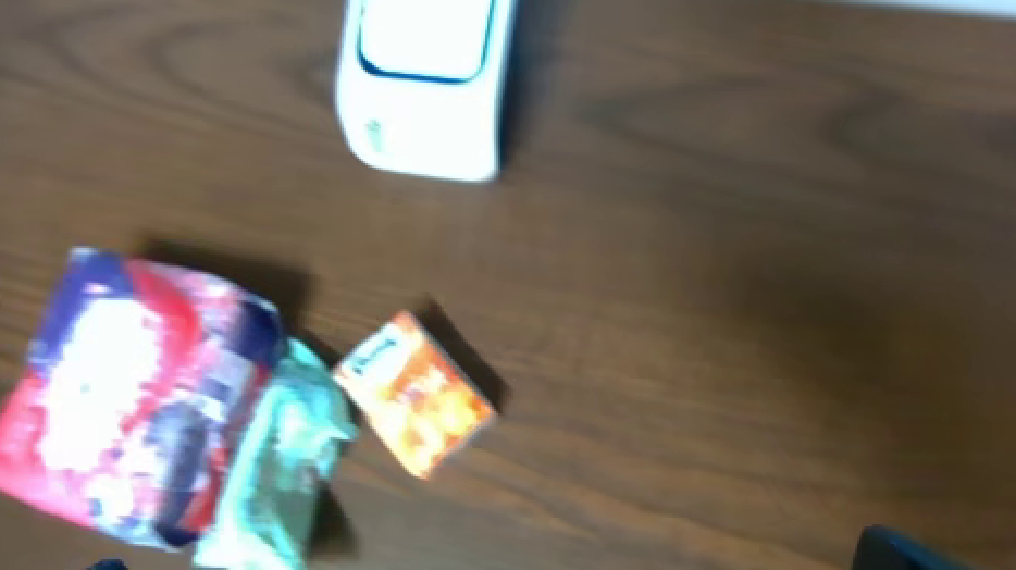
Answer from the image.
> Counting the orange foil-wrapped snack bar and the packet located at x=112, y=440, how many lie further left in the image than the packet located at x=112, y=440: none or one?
none
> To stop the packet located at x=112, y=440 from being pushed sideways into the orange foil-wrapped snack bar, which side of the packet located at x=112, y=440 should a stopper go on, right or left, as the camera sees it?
right
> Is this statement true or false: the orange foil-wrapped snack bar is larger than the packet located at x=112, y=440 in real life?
false
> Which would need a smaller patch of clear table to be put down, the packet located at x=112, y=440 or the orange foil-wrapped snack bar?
the orange foil-wrapped snack bar
